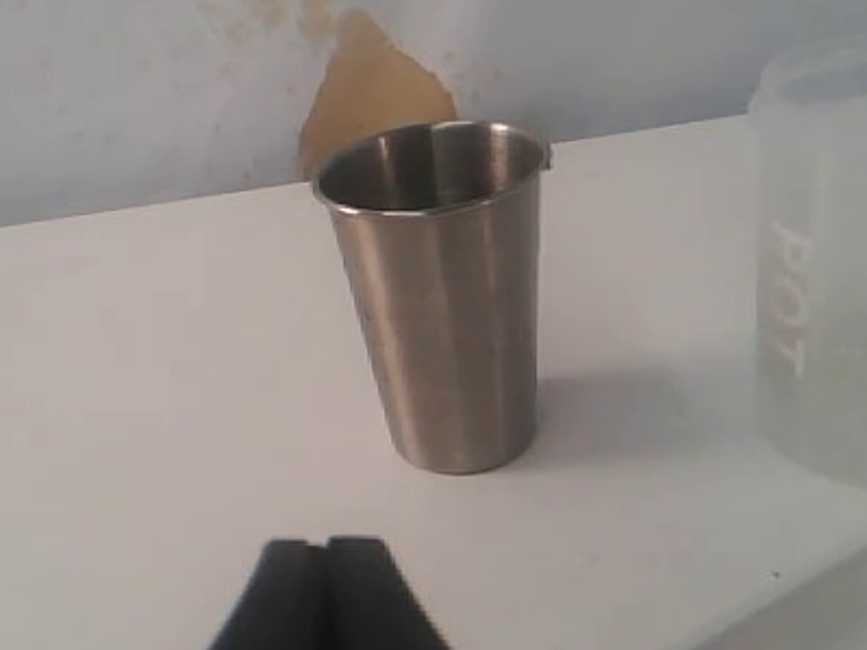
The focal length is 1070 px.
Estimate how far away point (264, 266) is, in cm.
64.6
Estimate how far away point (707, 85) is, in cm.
75.4
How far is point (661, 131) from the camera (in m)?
0.731
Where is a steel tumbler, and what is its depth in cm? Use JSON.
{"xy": [440, 294], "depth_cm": 38.9}
